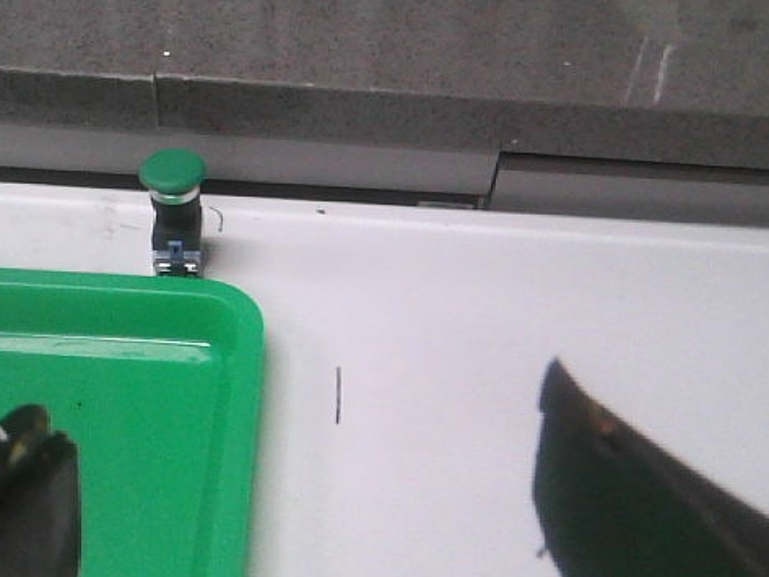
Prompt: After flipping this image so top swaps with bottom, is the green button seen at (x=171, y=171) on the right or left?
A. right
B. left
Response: B. left

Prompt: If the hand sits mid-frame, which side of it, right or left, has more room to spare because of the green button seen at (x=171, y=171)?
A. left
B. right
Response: B. right

